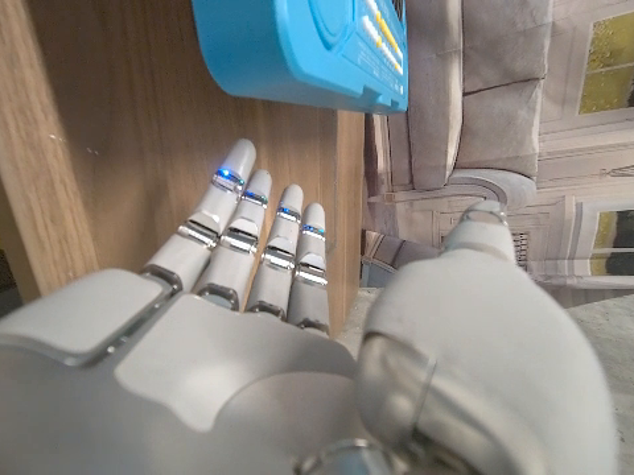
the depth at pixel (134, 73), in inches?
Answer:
about 7.5 in
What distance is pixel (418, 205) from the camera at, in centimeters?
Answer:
about 78.1 cm
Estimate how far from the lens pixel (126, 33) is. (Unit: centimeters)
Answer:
about 18.5 cm
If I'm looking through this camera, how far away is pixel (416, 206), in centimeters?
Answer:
about 78.4 cm
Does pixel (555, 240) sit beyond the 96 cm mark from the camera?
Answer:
no
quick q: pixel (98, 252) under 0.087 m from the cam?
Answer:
no
